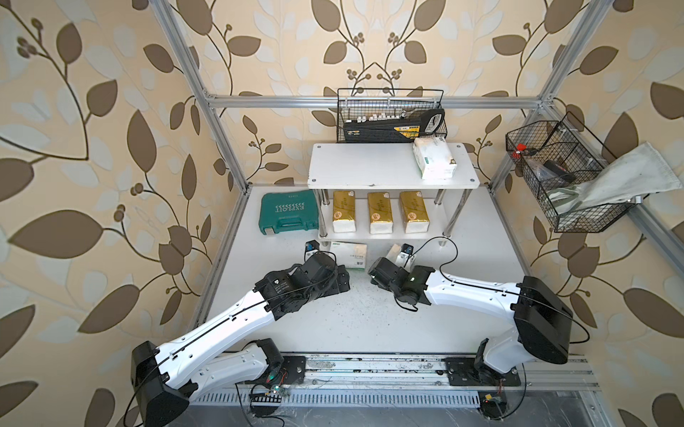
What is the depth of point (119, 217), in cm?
61.9
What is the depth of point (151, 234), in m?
0.718
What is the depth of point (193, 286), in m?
0.885
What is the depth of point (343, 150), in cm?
85.5
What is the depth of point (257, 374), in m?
0.620
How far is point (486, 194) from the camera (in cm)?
120.9
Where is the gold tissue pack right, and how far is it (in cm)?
(415, 218), 93.3 cm
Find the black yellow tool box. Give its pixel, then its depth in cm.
(401, 126), 82.7 cm
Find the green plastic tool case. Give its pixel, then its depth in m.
(290, 210), 1.070 m
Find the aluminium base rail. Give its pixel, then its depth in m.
(329, 380), 0.740 m
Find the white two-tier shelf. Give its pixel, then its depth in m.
(364, 169), 0.796 m
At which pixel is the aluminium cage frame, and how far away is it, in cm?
(218, 106), 96.6 cm
